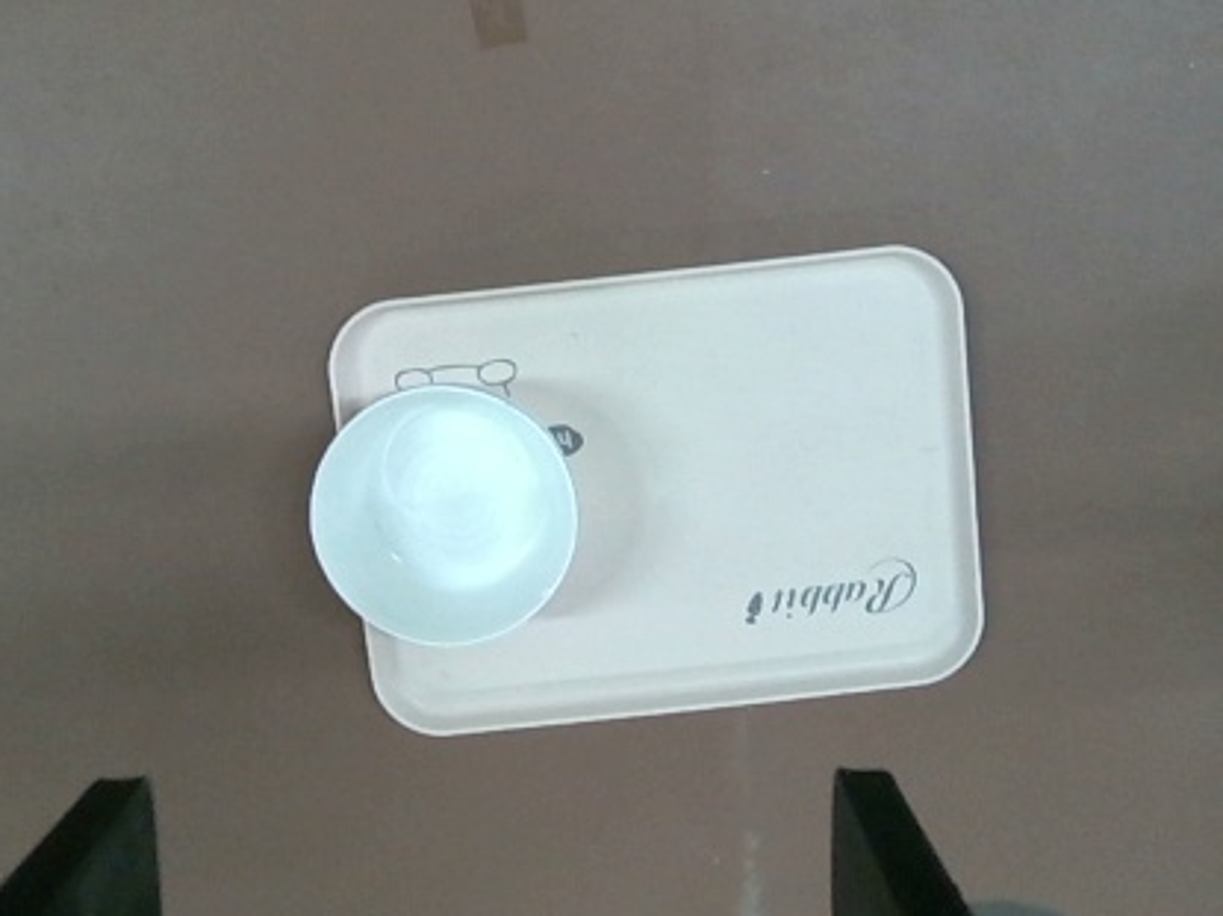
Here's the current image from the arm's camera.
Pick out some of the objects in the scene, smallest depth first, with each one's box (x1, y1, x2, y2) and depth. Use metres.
- white bowl: [309, 386, 578, 645]; 0.553 m
- white rectangular tray: [330, 247, 984, 733]; 0.564 m

